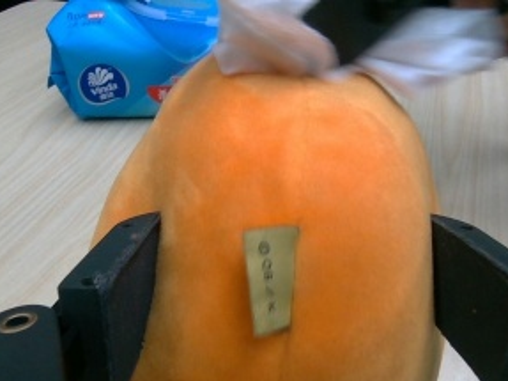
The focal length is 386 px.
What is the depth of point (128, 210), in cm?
9.4
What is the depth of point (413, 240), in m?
0.08
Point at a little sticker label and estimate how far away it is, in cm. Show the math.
Position in the image: (273, 280)
Endpoints: (269, 228), (280, 330)
Size in pixels = sqrt((280 - 269)**2 + (330 - 228)**2) = 103 px
True size ~ 1.8 cm
Distance = focal length * true size / size in pixels = 386 * 1.8 / 103 = 6.7 cm
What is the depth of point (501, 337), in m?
0.07
